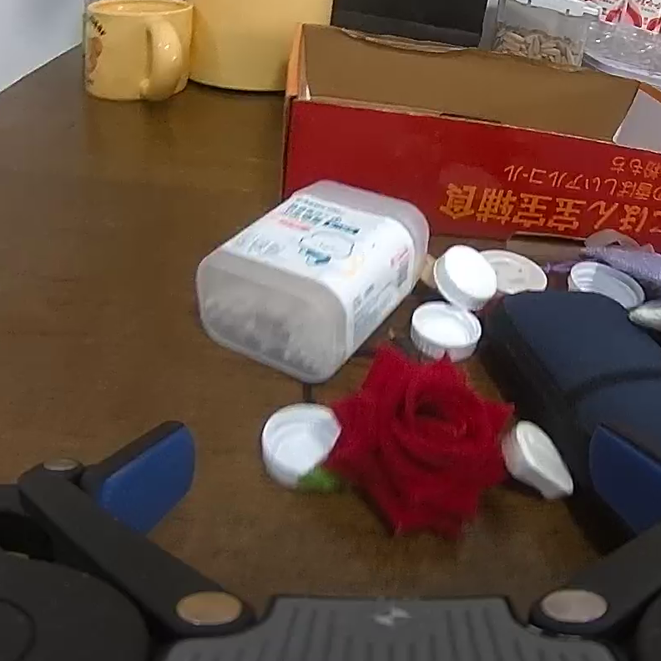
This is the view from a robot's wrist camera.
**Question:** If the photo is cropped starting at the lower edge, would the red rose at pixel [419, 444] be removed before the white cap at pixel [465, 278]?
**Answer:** yes

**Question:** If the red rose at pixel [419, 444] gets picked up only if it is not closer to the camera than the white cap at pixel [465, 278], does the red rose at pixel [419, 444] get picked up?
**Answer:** no

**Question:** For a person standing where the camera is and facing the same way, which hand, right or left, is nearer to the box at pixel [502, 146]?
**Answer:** right

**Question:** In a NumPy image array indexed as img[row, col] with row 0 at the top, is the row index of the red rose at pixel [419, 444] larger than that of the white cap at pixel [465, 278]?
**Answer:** yes

